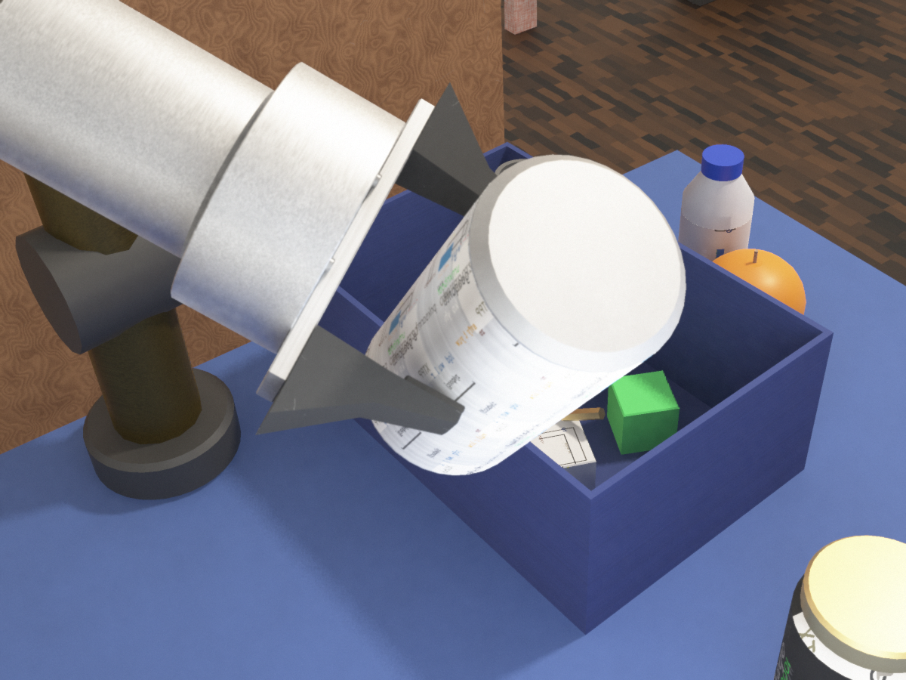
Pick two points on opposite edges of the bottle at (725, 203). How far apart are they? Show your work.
Actual size ~ 5.2 cm
Edges: (682, 198), (753, 207)
Size in the image = sqrt((753 - 682)**2 + (207 - 198)**2) = 72 px
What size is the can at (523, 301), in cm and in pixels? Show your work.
Actual size ~ 9.1 cm
Edges: (415, 378), (657, 207)
Size in the image = sqrt((657 - 415)**2 + (378 - 207)**2) = 296 px
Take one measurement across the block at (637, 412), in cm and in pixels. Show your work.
Actual size ~ 4.7 cm
Edges: (610, 422), (674, 399)
Size in the image = sqrt((674 - 610)**2 + (422 - 399)**2) = 68 px
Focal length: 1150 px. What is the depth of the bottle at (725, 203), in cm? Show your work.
Distance from the camera = focal length * actual size / size in the image = 1150 * 5.2 / 72 = 83.1 cm
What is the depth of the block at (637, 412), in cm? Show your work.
Distance from the camera = focal length * actual size / size in the image = 1150 * 4.7 / 68 = 79.5 cm
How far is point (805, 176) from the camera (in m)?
2.35
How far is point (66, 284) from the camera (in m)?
0.66
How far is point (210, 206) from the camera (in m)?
0.32
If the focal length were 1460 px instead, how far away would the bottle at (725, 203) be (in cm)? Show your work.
Distance from the camera = focal length * actual size / size in the image = 1460 * 5.2 / 72 = 105.4 cm
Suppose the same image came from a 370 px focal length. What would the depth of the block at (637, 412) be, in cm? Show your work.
Distance from the camera = focal length * actual size / size in the image = 370 * 4.7 / 68 = 25.6 cm
